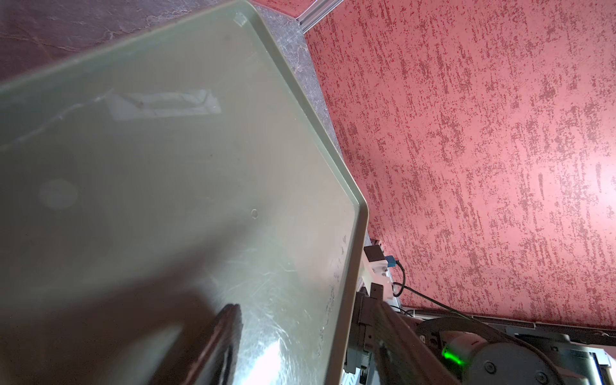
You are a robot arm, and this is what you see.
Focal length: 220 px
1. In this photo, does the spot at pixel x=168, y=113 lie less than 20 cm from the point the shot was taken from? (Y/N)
Y
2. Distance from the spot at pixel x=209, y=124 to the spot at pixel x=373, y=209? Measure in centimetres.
I'd say 75.1 cm.
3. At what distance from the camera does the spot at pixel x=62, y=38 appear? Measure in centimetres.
22.4 cm from the camera.
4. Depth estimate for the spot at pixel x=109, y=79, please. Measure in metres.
About 0.078 m from the camera.
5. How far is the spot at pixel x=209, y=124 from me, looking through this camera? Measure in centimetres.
Roughly 10.7 cm from the viewpoint.
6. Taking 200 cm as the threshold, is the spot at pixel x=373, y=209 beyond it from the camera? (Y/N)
N
